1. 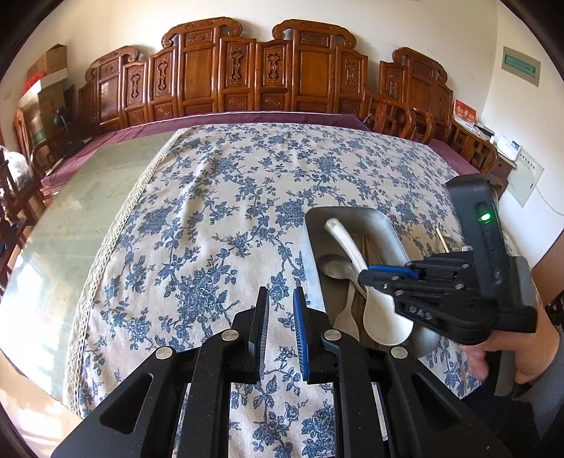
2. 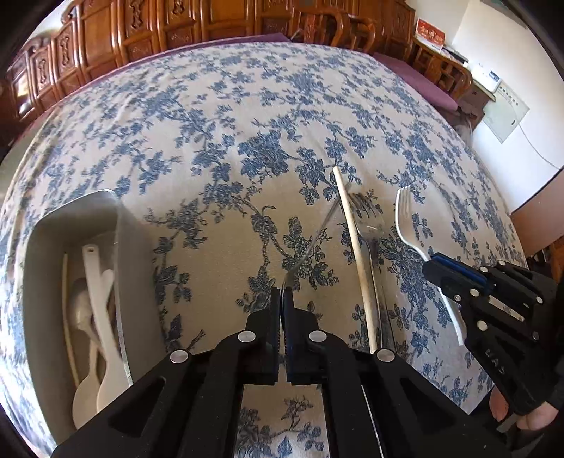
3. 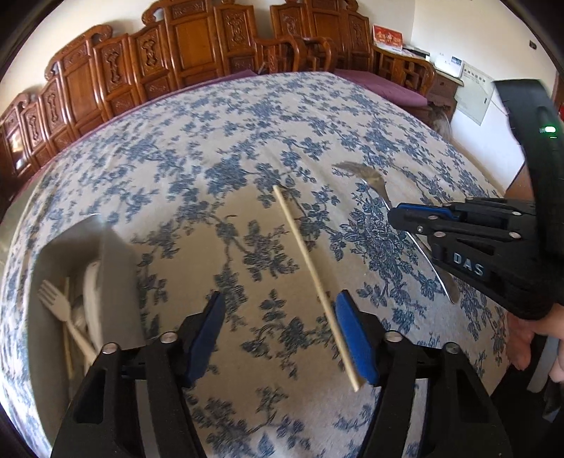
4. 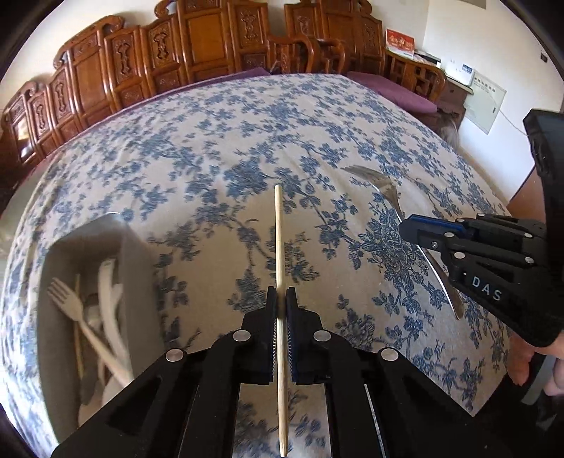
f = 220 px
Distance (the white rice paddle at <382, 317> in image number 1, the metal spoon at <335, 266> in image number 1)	99 millimetres
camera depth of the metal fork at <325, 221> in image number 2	178 millimetres
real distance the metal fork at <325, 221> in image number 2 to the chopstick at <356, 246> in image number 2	34 millimetres
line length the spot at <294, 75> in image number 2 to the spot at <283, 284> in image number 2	348 millimetres
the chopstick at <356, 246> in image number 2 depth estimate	165 millimetres
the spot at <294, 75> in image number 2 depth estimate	296 millimetres
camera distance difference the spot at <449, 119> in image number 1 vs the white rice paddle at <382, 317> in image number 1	924 millimetres
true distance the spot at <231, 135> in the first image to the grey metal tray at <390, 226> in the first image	491 millimetres
